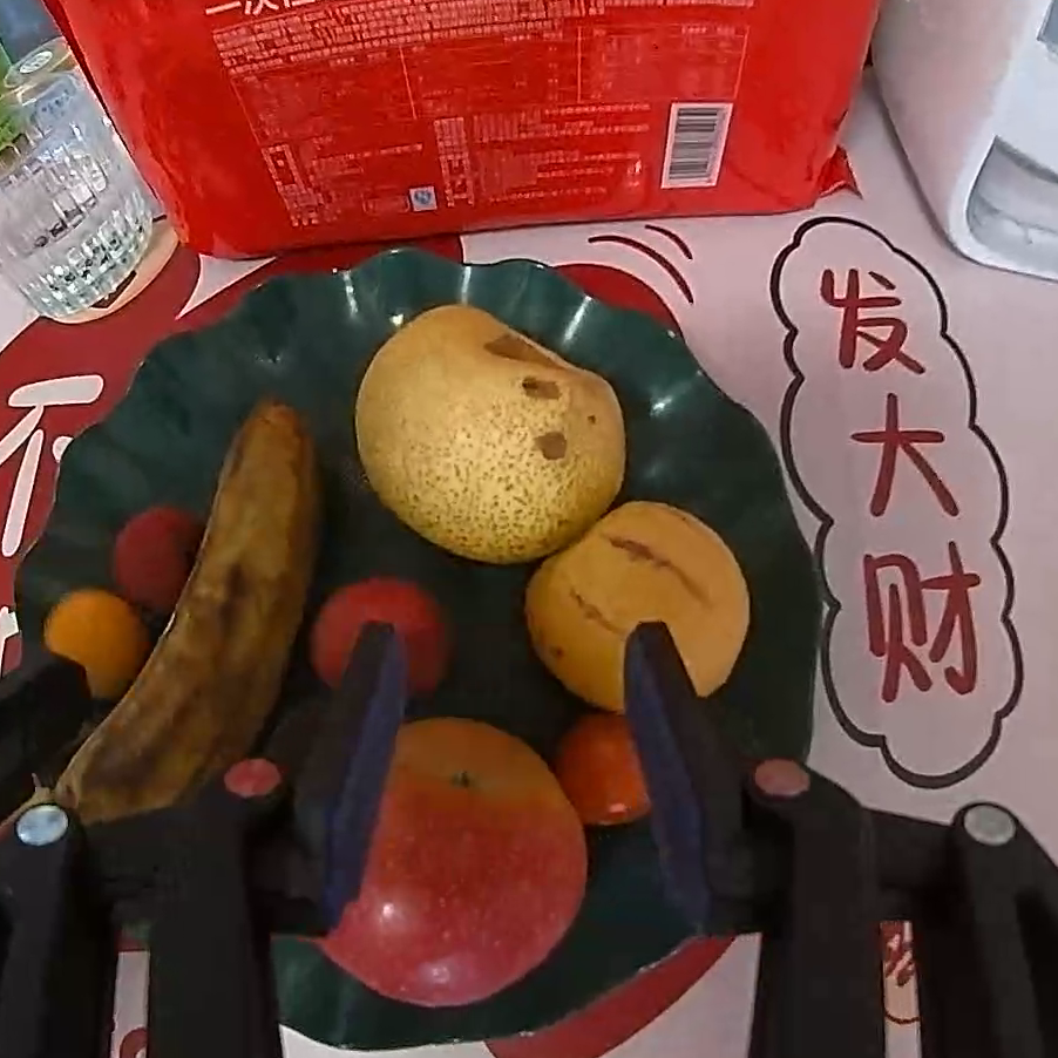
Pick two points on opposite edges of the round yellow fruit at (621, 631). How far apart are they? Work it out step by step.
Actual size ≈ 5.0 cm
Endpoints: (558, 679), (731, 550)
Size in pixels = √((731 - 558)² + (679 - 550)²) = 216 px
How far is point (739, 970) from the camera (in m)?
0.154
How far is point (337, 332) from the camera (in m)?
0.233
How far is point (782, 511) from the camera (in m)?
0.190
